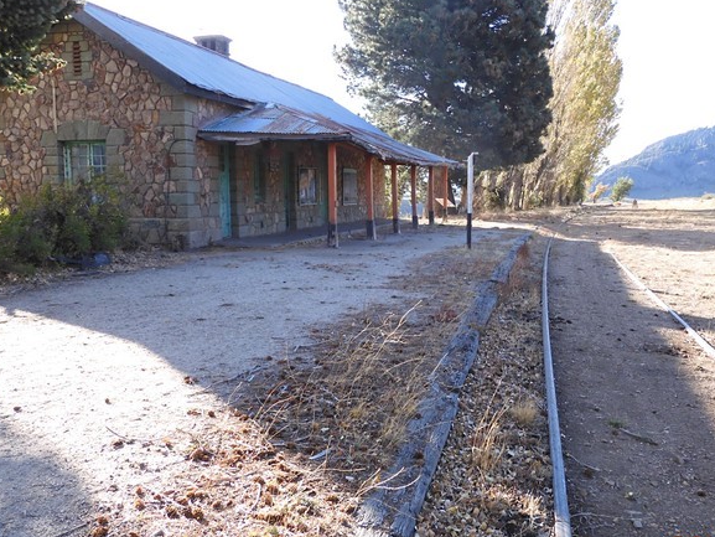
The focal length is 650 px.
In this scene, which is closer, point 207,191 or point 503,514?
point 503,514

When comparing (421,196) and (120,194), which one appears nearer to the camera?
(120,194)

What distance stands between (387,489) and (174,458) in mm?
1167

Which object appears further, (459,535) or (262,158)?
(262,158)

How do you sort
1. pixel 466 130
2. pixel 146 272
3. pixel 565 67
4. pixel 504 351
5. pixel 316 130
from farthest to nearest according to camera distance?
1. pixel 565 67
2. pixel 466 130
3. pixel 316 130
4. pixel 146 272
5. pixel 504 351

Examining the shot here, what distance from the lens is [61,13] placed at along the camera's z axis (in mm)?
9741

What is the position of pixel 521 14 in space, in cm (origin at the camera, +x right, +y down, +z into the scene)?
(640, -993, 2532)

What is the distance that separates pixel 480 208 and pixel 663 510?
33.6m

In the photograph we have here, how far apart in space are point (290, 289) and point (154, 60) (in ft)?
23.5

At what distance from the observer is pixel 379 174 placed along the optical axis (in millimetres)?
27410

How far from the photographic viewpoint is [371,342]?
5.98 meters

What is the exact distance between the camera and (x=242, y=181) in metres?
16.6

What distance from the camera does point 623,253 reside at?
1711 centimetres

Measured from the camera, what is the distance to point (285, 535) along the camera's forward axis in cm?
281

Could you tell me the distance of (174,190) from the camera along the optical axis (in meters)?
14.4

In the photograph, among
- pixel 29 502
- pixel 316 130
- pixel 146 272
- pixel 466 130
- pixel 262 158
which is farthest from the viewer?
pixel 466 130

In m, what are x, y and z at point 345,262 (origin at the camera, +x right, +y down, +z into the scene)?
(-0.24, -0.12, 12.90)

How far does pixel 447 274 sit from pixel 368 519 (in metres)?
8.14

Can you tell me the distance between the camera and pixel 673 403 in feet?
16.8

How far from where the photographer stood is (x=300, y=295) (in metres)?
8.88

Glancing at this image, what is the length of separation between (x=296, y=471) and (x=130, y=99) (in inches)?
509

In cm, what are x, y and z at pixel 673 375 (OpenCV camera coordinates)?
(290, 98, 585)

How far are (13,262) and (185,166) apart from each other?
5.04 m
